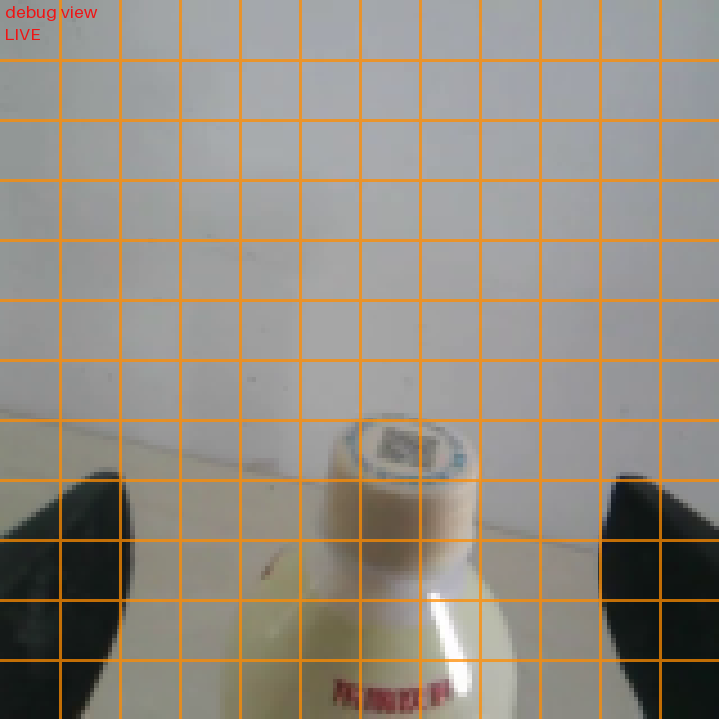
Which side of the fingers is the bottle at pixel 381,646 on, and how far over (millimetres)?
Right 1 mm.
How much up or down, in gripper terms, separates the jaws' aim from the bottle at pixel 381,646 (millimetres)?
Down 32 mm.
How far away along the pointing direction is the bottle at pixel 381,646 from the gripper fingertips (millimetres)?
Approx. 7 mm.
